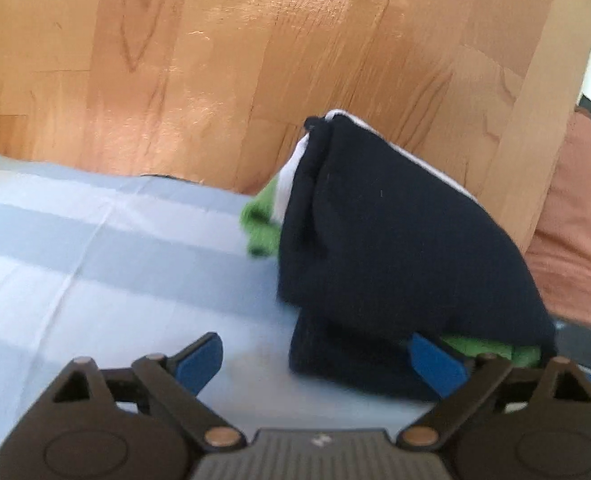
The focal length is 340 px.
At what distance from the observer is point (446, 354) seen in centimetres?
10.5

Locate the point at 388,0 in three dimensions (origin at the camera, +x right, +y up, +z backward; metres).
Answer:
(0.077, 0.214, -0.230)

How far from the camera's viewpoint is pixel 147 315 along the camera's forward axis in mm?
162

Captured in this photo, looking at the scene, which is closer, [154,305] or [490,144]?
[154,305]

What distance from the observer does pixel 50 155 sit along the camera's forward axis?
281 millimetres

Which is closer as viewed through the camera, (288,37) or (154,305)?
(154,305)

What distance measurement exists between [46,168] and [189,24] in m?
0.193

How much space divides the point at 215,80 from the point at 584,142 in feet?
1.431

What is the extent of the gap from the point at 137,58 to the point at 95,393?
0.951 feet

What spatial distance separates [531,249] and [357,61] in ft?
1.041

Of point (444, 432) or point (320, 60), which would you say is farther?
point (320, 60)

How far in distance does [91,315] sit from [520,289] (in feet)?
0.791

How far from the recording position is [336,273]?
0.451ft

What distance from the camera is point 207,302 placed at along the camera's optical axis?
18.2 cm

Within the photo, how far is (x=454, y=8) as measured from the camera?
23.1 cm

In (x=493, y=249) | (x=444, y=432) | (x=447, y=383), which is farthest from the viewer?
(x=493, y=249)

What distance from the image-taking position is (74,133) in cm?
27.6

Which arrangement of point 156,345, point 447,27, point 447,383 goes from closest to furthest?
point 447,383 → point 156,345 → point 447,27

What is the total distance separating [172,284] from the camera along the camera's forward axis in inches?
7.31

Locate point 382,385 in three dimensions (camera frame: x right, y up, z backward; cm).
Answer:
(4.2, -7.2, -14.9)

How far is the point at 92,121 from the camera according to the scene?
274mm

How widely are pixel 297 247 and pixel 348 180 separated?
0.195 feet

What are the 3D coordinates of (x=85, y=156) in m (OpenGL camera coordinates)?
(-0.220, 0.089, -0.289)
